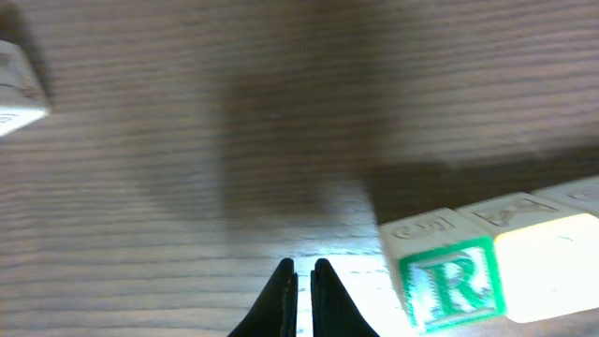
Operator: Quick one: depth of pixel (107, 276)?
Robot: 0.131 m
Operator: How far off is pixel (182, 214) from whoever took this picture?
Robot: 0.126 m
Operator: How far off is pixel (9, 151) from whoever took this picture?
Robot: 0.125 m
